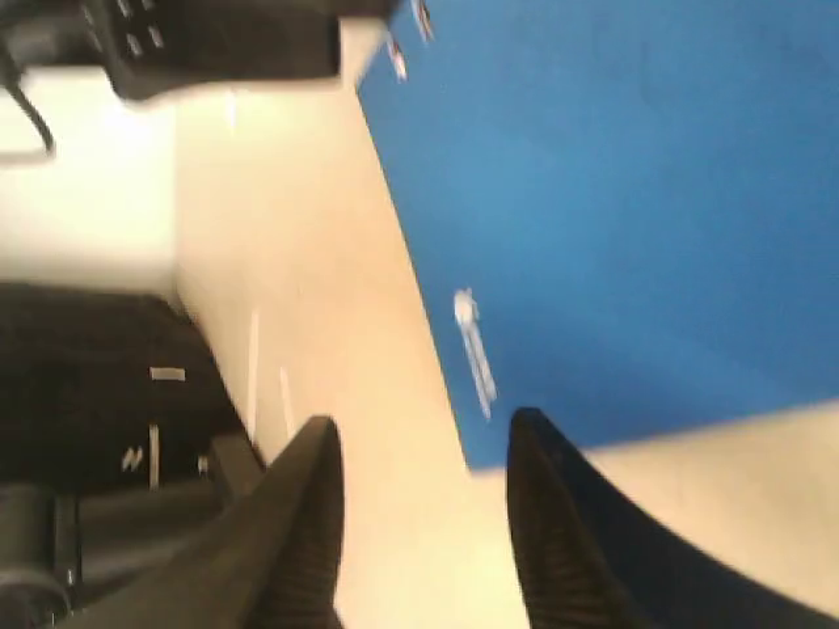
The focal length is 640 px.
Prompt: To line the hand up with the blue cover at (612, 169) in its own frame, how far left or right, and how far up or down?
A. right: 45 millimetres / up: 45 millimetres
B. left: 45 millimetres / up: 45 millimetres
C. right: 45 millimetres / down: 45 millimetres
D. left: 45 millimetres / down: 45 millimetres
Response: A

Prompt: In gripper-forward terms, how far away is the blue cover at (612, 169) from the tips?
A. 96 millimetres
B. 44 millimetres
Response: B

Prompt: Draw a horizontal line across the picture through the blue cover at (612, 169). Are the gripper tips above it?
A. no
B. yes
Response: A

